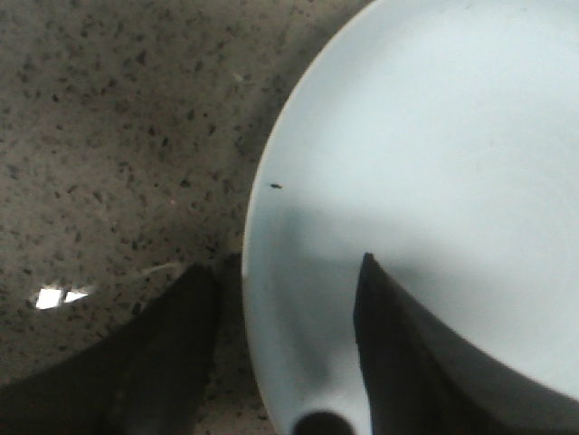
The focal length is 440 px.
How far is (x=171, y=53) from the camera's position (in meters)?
0.132

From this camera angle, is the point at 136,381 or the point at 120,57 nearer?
the point at 136,381

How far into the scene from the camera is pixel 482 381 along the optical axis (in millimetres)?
72

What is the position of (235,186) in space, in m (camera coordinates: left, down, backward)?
(0.017, -0.003, -0.134)

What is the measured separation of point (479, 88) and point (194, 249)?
11.0 cm

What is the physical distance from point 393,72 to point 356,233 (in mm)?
53

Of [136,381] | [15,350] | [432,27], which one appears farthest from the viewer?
[432,27]

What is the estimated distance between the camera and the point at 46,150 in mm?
124

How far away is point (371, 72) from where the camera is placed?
14.0cm

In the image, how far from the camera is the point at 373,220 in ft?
0.468

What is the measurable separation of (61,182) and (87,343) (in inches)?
1.79

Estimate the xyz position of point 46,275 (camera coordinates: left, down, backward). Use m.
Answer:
(0.067, 0.021, -0.123)

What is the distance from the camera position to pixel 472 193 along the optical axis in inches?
5.99

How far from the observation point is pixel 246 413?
133 millimetres

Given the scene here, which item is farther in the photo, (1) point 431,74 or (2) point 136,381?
(1) point 431,74

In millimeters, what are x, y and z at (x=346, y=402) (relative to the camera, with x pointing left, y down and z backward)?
(-17, 63, -137)

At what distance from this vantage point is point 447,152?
150 mm

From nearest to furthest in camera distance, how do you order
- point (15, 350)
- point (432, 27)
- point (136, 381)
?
point (136, 381), point (15, 350), point (432, 27)

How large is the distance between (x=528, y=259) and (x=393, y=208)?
5.4cm

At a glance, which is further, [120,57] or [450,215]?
[450,215]

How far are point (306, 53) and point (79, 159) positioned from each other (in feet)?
0.245

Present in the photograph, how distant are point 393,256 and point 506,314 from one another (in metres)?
0.046

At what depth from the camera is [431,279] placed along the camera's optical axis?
0.484ft
